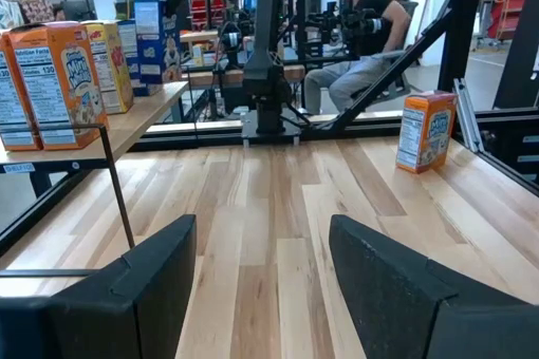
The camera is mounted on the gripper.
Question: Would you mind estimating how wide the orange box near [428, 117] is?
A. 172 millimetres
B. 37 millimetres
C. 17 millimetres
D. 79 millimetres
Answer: D. 79 millimetres

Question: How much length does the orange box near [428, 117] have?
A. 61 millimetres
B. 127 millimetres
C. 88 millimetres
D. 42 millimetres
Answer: B. 127 millimetres

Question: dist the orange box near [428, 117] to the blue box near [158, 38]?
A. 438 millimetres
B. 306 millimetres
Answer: A. 438 millimetres

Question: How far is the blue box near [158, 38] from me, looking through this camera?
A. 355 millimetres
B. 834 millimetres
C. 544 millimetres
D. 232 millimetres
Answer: C. 544 millimetres

